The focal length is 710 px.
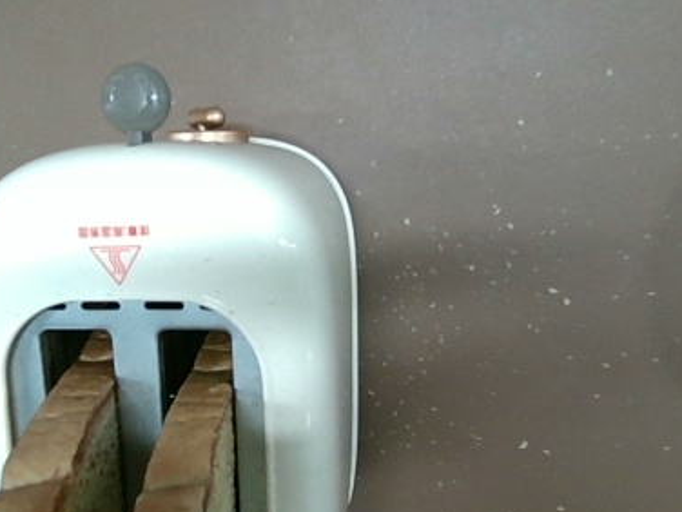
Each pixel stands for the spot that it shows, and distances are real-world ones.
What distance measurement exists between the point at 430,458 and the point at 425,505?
30mm

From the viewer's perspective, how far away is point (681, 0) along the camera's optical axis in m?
0.360

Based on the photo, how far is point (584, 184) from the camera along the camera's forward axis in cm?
37.6

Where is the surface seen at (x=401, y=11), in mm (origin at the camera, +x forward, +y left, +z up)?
(368, -32, 127)

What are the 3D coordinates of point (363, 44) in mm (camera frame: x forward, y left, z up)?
(371, -12, 111)

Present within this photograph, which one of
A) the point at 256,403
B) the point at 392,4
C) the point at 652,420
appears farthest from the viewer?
the point at 652,420

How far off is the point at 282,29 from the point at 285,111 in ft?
0.139

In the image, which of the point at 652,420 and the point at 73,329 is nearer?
the point at 73,329

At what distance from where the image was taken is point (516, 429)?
0.399 m

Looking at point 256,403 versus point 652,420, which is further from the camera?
point 652,420

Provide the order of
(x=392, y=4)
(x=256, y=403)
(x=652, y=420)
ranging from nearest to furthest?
(x=256, y=403) → (x=392, y=4) → (x=652, y=420)

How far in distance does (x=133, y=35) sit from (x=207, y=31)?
4.1 centimetres

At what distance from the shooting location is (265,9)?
0.371 m

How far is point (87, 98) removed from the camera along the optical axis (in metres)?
0.383

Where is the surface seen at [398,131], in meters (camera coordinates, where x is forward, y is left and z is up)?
(0.377, -0.030, 0.066)

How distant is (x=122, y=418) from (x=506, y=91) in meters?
0.252

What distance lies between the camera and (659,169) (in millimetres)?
373

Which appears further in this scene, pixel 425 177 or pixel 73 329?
pixel 425 177

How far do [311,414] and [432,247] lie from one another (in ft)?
0.561

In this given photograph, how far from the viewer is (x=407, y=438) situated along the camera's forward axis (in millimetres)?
403

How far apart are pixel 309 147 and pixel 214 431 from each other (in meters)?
0.205

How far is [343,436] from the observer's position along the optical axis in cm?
26.3

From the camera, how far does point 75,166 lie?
229mm
